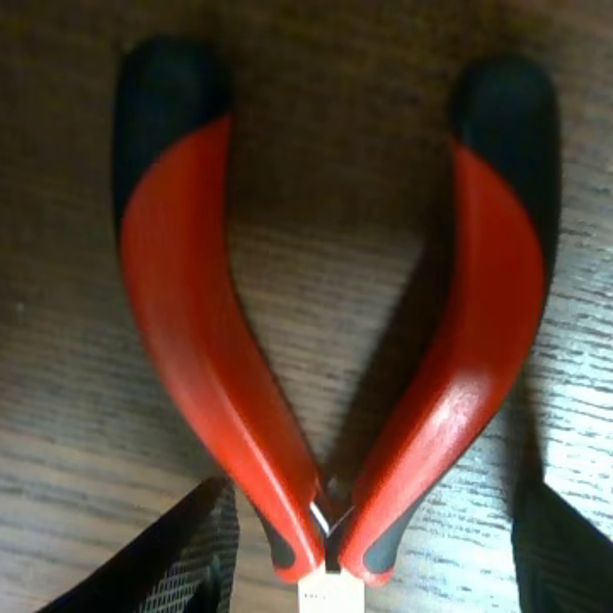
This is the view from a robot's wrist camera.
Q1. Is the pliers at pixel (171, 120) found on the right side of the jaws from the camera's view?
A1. no

